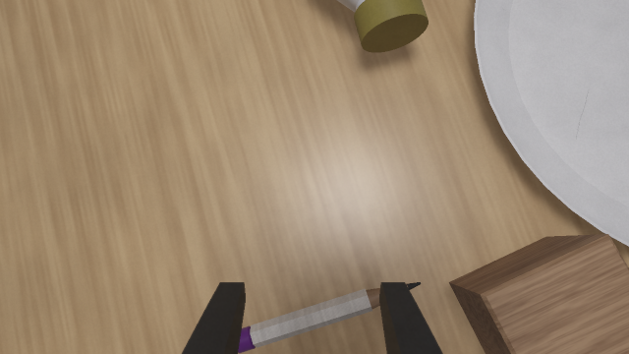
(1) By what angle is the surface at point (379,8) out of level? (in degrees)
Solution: 23
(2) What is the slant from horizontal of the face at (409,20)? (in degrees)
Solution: 90
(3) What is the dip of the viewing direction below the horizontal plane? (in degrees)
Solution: 79
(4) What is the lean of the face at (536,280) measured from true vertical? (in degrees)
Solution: 90
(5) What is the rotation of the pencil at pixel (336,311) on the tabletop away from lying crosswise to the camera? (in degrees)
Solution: 18
